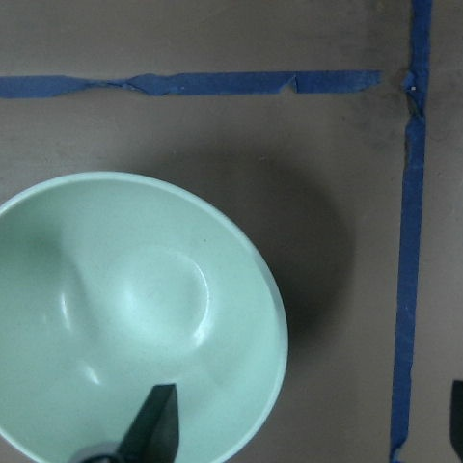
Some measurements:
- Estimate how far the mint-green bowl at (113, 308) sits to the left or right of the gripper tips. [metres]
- It comes to 0.097 m left.
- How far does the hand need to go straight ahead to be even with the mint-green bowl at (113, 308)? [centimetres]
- The mint-green bowl at (113, 308): 7.1 cm.
